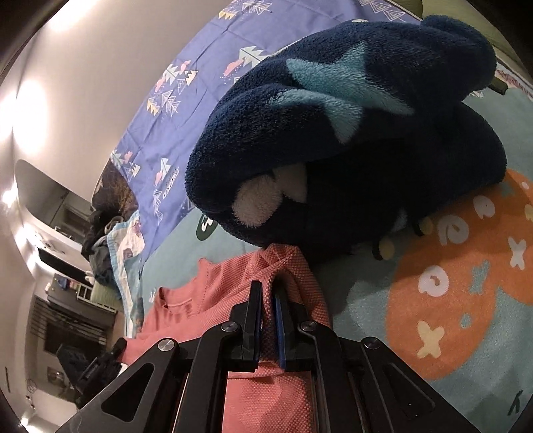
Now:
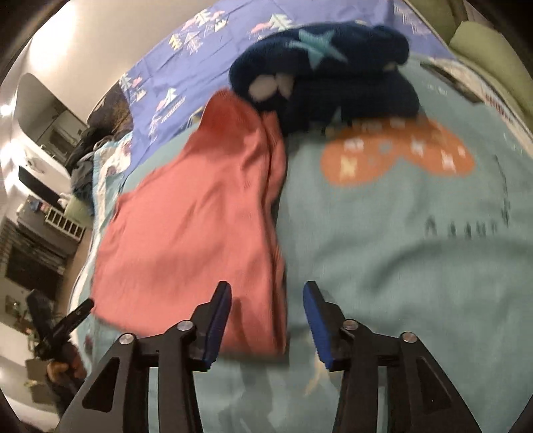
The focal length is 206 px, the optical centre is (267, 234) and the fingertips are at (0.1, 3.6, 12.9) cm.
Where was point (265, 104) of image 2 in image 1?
[269, 225]
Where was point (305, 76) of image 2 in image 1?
[326, 159]
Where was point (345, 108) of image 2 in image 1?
[408, 202]
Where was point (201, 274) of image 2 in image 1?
out of view
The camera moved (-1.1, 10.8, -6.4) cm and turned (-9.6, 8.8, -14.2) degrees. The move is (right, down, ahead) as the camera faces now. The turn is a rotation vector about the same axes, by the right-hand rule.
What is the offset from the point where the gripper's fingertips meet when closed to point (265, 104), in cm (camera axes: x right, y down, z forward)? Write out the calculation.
Same point in image 1: (269, 225)
Lens distortion: too large to triangulate
Depth ≈ 18.0 cm
Right of the camera ≈ -0.3 cm
Down from the camera ≈ -13.3 cm
From the fingertips = (right, down, depth) - fingertips = (-0.3, -13.3, 18.0) - (0.1, 3.6, 12.9) = (-0.4, -16.9, 5.1) cm
Would the fingertips close on that exact spot? no
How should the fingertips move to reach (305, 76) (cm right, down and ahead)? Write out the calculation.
Same point in image 1: (326, 159)
Lens distortion: too large to triangulate
Depth ≈ 15.1 cm
Right of the camera ≈ 3.6 cm
Down from the camera ≈ -15.1 cm
From the fingertips = (right, down, depth) - fingertips = (3.6, -15.1, 15.1) - (0.1, 3.6, 12.9) = (3.5, -18.7, 2.2) cm
Would the fingertips close on that exact spot? no
